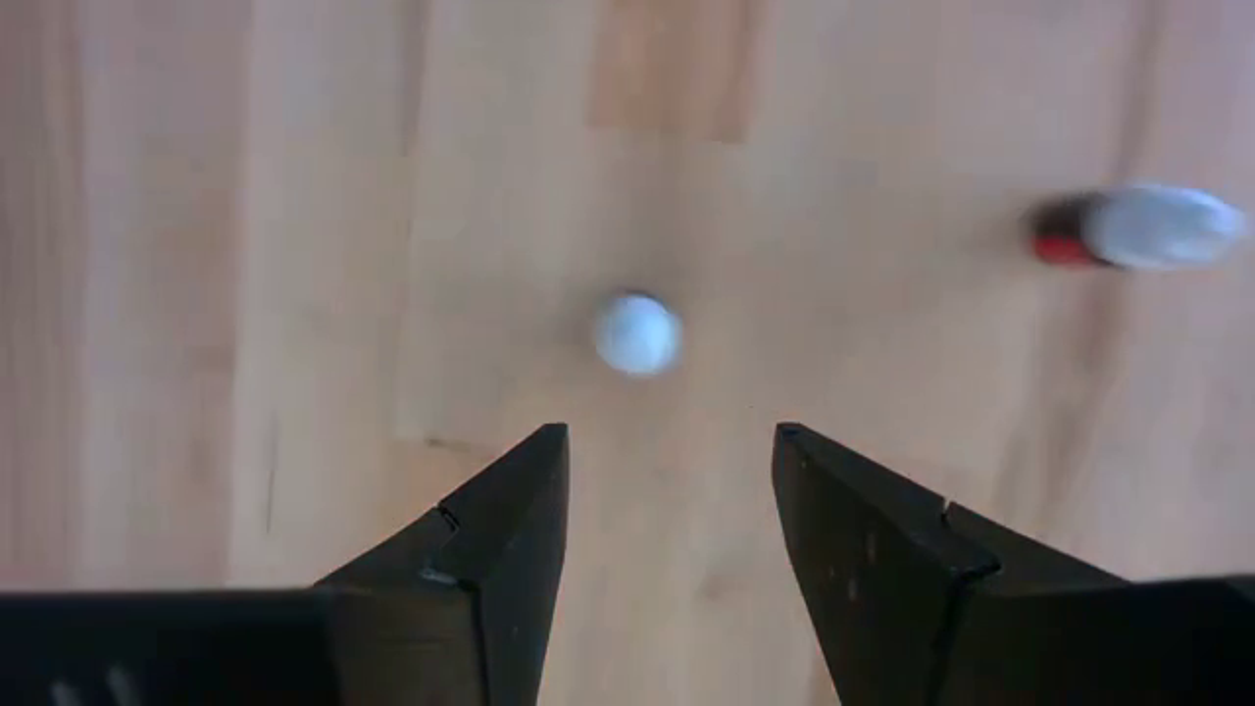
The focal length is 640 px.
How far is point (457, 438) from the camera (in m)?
0.18
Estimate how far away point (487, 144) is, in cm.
17.0
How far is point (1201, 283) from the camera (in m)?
0.17
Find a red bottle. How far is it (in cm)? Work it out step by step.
Position in the image: (1136, 224)
Endpoints: (1137, 185), (1137, 267)
Size in the image = 267 - 185 = 82 px
True size ≈ 1.9 cm
Distance from the camera = focal length × true size / size in the image = 640 × 1.9 / 82 = 14.8 cm
